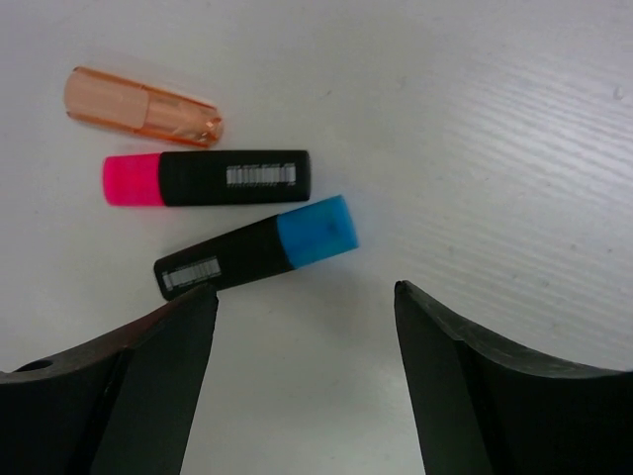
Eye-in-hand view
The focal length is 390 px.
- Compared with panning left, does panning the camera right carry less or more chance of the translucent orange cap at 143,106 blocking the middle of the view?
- less
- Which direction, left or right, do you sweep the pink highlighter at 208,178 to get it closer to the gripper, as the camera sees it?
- right
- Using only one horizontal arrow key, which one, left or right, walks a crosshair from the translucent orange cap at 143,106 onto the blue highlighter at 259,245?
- right
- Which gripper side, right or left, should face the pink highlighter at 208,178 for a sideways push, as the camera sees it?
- left
